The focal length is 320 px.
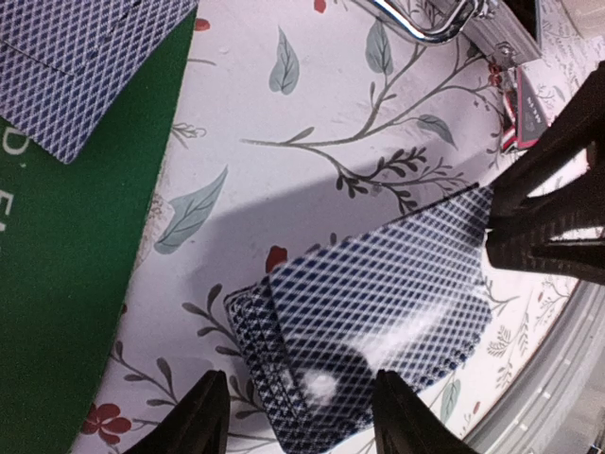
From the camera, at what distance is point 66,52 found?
69mm

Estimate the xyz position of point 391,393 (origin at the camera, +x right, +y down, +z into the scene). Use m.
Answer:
(0.025, 0.046, 0.077)

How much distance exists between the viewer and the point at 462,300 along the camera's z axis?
108mm

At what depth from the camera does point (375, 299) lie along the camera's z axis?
94 mm

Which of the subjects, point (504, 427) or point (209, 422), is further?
point (504, 427)

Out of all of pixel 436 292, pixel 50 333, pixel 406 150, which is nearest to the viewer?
pixel 50 333

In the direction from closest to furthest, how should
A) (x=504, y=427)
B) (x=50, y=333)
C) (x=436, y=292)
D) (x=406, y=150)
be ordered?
(x=50, y=333) < (x=436, y=292) < (x=406, y=150) < (x=504, y=427)

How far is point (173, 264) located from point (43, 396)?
0.07 metres

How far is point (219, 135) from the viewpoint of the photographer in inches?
3.73

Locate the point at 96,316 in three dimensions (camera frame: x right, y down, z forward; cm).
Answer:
(-5.9, 2.7, 7.9)

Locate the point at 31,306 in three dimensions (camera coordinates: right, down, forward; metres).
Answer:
(-0.079, 0.025, 0.070)

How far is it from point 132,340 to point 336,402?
0.07 metres

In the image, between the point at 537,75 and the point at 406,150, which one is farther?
the point at 537,75

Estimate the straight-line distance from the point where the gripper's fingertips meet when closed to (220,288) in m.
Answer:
0.04

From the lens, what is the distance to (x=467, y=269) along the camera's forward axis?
4.25 inches

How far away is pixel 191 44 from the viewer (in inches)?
3.54

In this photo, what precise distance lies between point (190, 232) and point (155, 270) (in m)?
0.02

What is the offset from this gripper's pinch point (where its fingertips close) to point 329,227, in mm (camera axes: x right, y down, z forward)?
(10, -50, 16)

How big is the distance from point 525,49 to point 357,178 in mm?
125

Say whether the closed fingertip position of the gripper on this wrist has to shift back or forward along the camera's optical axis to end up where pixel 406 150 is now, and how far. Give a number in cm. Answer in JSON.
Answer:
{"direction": "forward", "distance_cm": 2.9}

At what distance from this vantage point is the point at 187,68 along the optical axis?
0.09 m

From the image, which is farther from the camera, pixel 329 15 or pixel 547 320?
pixel 547 320

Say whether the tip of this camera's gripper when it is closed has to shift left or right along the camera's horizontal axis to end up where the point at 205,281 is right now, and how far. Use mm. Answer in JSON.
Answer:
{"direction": "left", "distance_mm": 29}

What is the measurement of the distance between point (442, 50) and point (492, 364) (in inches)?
6.90

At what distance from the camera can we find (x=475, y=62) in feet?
0.47

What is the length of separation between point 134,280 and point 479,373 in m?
0.18

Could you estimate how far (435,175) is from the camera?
0.13m
